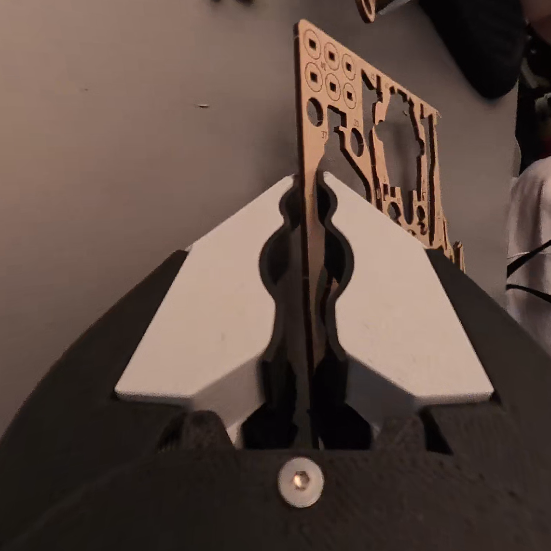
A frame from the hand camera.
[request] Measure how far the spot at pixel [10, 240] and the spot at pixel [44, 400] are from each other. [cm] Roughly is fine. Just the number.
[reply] 6
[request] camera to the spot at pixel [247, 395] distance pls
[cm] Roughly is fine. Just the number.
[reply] 8
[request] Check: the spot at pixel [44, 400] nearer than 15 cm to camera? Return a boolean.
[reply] true
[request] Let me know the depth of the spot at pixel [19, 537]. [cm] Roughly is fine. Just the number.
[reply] 6
